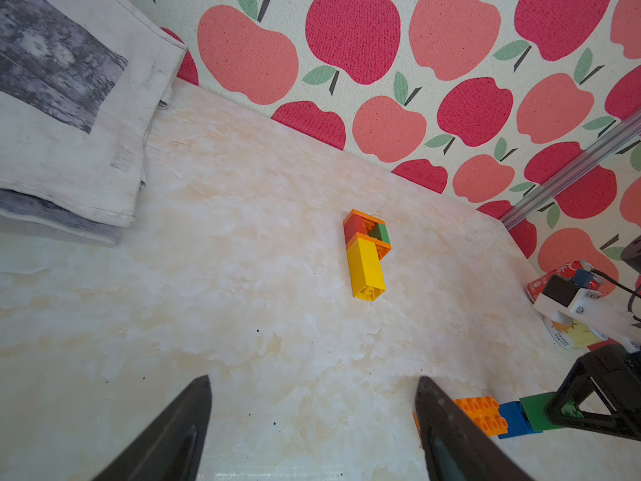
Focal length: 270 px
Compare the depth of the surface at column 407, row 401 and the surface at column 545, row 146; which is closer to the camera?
surface at column 407, row 401

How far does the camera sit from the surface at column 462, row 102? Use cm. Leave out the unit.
60.6

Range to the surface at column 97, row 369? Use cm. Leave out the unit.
20.0

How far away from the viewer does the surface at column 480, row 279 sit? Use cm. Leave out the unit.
57.0

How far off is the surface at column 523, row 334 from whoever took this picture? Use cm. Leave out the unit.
52.5

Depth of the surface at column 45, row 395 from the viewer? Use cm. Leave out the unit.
17.9

